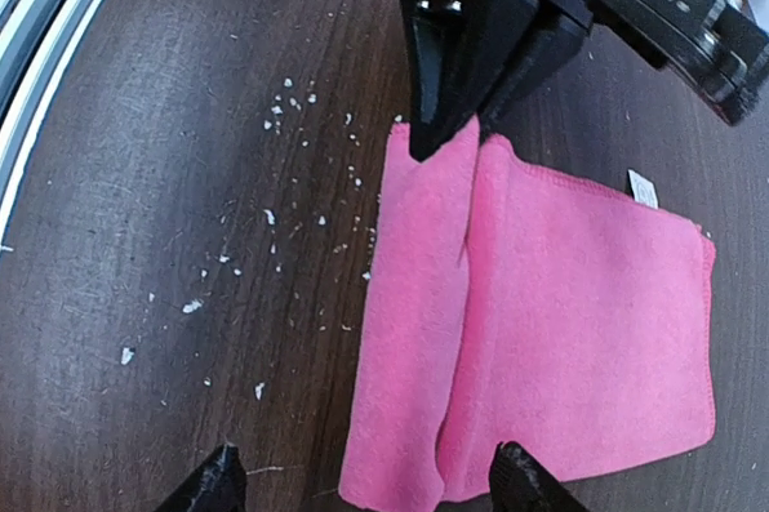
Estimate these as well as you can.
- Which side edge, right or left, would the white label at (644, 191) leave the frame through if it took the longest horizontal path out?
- Left
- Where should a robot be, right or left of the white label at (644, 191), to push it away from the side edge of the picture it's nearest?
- Right
